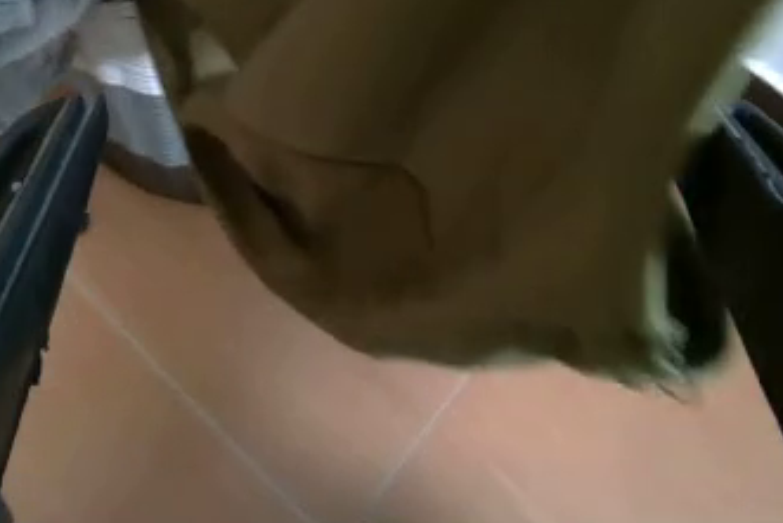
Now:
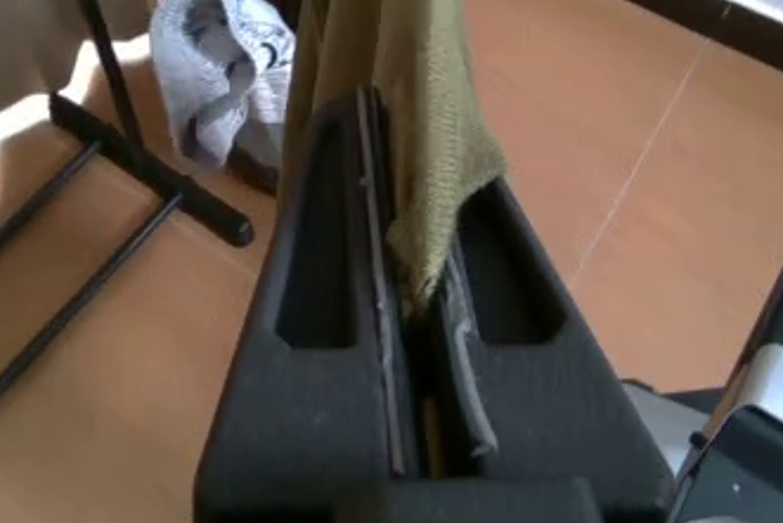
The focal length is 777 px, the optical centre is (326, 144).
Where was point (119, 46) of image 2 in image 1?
out of view
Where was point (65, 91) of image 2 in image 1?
out of view
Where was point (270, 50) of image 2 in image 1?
out of view
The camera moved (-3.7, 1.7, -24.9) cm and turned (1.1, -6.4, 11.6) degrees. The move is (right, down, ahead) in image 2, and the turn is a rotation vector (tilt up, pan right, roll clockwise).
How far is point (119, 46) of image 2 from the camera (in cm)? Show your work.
Match in image 1: out of view, so can't triangulate
Depth by eye ~ 126.6 cm
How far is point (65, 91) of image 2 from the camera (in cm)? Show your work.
Match in image 1: out of view, so can't triangulate
Depth by eye ~ 122.9 cm
